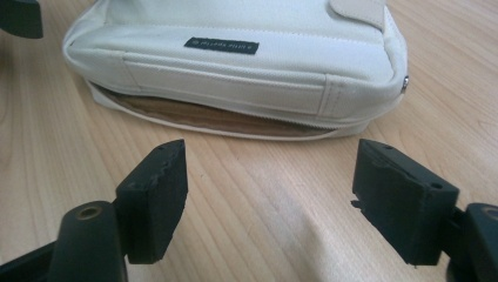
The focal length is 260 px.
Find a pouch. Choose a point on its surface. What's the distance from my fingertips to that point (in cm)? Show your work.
Where the fingertips would meet: pixel (268, 155), depth ≈ 11.2 cm
Pouch: pixel (275, 69), depth ≈ 13.4 cm
Forward = object depth − fingertip depth = 13.4 − 11.2 = 2.2 cm
Right of the fingertips ≈ 0.5 cm
Down from the fingertips ≈ -4.4 cm
Distance = √(forward² + right² + down²) = √(2.2² + 0.5² + (-4.4)²) = 4.9 cm
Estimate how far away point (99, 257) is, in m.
0.050
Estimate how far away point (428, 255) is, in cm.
7.1
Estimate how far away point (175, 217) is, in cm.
8.3
